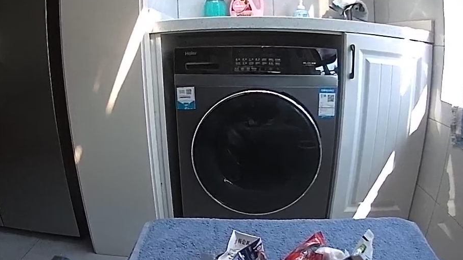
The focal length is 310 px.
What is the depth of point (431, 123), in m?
1.045
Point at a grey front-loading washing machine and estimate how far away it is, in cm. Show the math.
Pixel: (256, 111)
Endpoints: (176, 132), (337, 127)
Apparent span = sqrt((337 - 176)^2 + (132 - 127)^2) = 161 px
Actual span: about 60.7 cm
Depth = focal length * actual span / apparent span = 310 * 60.7 / 161 = 116.9 cm
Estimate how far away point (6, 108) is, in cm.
117.3
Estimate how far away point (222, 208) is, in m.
1.236
